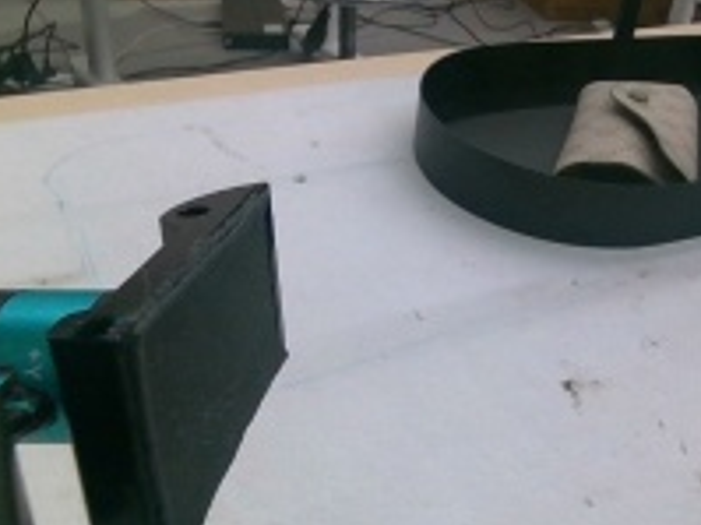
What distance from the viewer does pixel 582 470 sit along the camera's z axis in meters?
0.213

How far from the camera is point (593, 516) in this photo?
0.201 meters

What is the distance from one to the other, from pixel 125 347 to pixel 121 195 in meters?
0.266

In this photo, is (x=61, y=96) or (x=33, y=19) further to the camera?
(x=33, y=19)

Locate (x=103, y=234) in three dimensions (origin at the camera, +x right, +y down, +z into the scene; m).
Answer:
(-0.089, -0.011, 0.304)

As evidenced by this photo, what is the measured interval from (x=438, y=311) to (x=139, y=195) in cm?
13.7

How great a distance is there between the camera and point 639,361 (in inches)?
9.82

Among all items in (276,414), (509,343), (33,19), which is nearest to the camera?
(276,414)

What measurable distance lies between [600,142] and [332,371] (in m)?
0.163

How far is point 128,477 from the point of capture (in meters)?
0.077

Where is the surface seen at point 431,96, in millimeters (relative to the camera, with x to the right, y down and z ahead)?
(41, -82, 374)

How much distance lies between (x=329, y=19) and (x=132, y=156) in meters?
1.012

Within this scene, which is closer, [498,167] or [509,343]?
[509,343]

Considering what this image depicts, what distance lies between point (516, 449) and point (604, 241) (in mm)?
118

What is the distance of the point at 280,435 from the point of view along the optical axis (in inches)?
8.85

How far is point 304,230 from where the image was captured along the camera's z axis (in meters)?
0.309

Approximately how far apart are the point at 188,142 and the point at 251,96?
5.9 centimetres

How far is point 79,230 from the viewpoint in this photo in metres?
0.305

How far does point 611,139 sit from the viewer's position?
32.6cm

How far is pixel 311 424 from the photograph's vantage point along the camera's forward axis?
22.8 centimetres

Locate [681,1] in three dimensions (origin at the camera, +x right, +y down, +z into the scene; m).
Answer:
(1.046, -0.830, 2.250)

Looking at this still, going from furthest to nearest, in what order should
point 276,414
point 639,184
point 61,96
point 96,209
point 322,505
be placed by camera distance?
point 61,96 → point 96,209 → point 639,184 → point 276,414 → point 322,505

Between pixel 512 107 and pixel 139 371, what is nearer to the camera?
pixel 139 371
